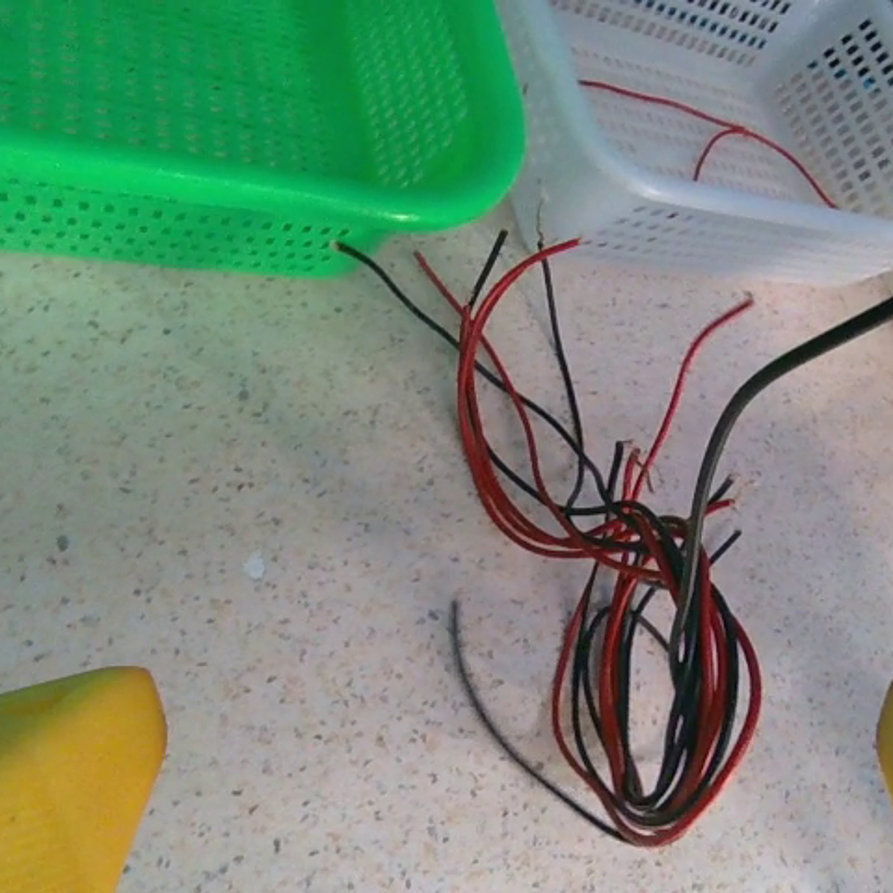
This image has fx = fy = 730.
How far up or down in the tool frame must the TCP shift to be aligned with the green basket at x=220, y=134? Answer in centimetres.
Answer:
Move 5.0 cm up.
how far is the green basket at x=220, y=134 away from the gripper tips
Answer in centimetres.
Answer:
32.3 cm from the fingertips.
